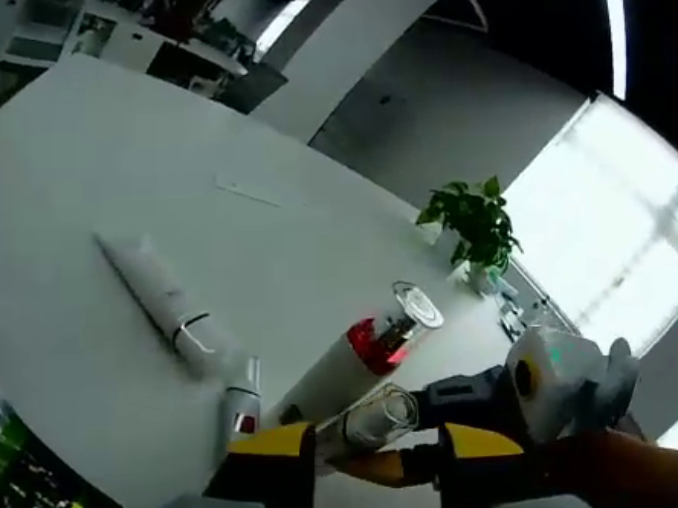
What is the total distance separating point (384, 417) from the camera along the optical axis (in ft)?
0.556

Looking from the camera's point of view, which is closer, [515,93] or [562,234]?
[562,234]

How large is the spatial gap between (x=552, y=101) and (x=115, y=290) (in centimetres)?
333.7

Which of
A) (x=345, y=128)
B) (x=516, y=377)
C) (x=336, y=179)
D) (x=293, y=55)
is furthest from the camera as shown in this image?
(x=345, y=128)

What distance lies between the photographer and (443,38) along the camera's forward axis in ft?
10.635

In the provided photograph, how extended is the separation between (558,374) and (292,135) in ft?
10.501

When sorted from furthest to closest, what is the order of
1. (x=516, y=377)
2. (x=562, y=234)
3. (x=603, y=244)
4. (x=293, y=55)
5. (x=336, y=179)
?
(x=293, y=55) > (x=562, y=234) > (x=603, y=244) > (x=336, y=179) > (x=516, y=377)

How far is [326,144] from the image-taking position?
4034mm

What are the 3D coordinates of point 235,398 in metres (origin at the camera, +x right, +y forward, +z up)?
(-0.080, 0.216, -0.106)

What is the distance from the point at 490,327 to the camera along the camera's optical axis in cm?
93.2

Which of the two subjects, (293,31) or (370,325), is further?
(293,31)

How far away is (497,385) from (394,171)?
3248 millimetres

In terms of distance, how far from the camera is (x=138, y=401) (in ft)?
0.604

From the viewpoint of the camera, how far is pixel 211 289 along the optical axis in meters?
0.331

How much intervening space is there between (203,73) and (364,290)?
274.3 cm

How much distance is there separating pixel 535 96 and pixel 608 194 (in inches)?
47.55

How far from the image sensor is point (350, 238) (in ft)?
2.381

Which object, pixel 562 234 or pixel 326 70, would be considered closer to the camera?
pixel 562 234

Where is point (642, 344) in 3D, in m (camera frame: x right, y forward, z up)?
(2.190, 1.497, -0.610)

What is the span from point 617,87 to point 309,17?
8.939 ft

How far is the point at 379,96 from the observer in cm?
363.3

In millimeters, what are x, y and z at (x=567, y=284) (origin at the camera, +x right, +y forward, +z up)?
(1734, 2013, -202)

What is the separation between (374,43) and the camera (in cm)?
265.3
